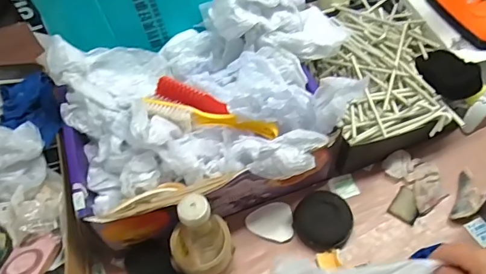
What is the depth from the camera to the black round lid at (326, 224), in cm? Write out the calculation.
Edges: (321, 190), (321, 252)
Real span across the line of sight ≈ 10.1 cm
Span in the image = 252 - 190 = 62 px
Focal length ≈ 420 px
Distance = focal length · real span / span in the image = 420 · 10.1 / 62 = 68.4 cm
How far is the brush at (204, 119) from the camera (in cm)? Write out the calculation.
Edges: (146, 108), (278, 136)
Real span across the line of sight ≈ 21.0 cm
Span in the image = √((278 - 146)² + (136 - 108)²) = 135 px
Distance = focal length · real span / span in the image = 420 · 21.0 / 135 = 65.3 cm
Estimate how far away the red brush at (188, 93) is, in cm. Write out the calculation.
Edges: (156, 84), (227, 108)
Real span across the line of sight ≈ 11.8 cm
Span in the image = √((227 - 156)² + (108 - 84)²) = 75 px
Distance = focal length · real span / span in the image = 420 · 11.8 / 75 = 66.1 cm
